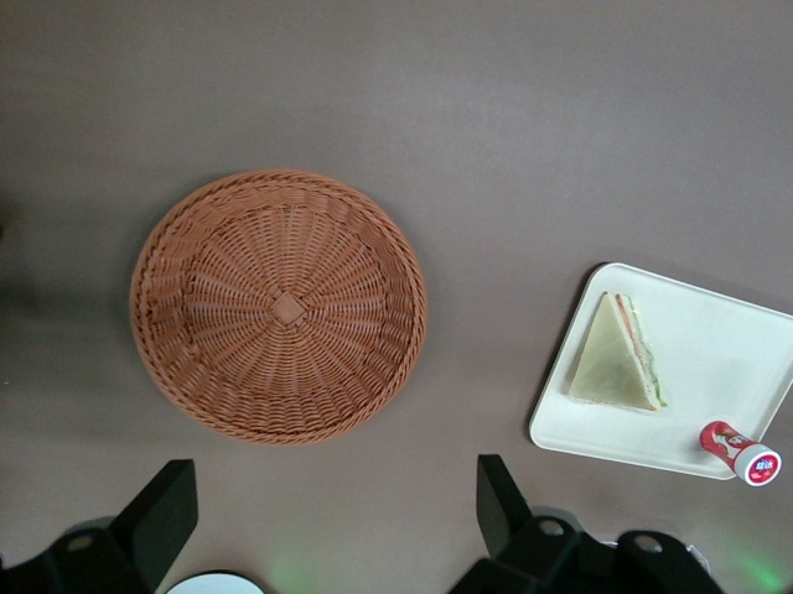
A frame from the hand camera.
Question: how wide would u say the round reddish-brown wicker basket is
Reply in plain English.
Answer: The span of the round reddish-brown wicker basket from edge to edge is 29.0 centimetres.

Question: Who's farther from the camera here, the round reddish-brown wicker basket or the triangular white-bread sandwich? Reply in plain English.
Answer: Between the round reddish-brown wicker basket and the triangular white-bread sandwich, the more distant from the lens is the triangular white-bread sandwich.

